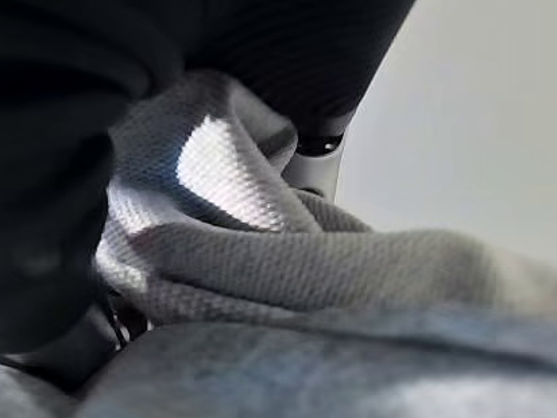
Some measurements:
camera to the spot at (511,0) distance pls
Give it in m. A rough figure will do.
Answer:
The spot at (511,0) sits about 0.55 m away.
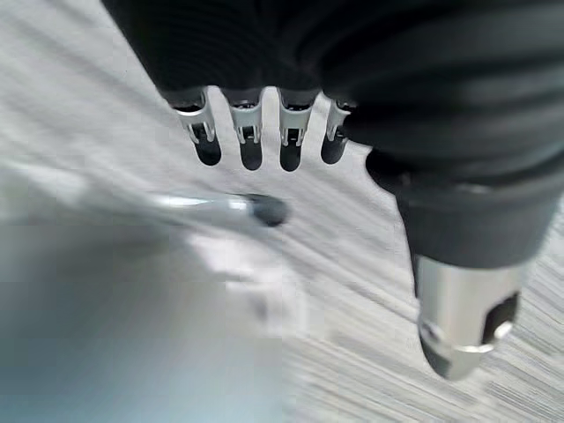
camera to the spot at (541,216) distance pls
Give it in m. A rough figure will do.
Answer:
The spot at (541,216) sits about 0.06 m away.
